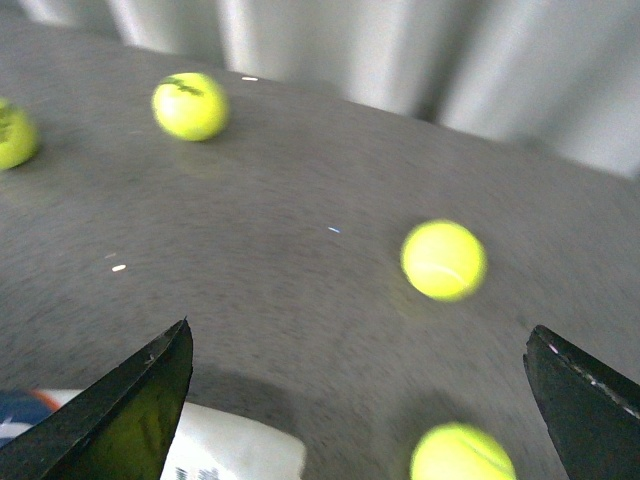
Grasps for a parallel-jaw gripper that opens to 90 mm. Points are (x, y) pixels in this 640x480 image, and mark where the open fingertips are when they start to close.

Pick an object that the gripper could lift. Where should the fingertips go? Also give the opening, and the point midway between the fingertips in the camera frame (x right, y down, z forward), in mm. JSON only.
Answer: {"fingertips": [[148, 118], [234, 103]], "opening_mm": 89, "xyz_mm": [-134, -141, 416]}

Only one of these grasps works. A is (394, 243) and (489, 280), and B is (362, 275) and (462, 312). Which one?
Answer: A

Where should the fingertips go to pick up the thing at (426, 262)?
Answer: [[398, 235], [483, 293]]

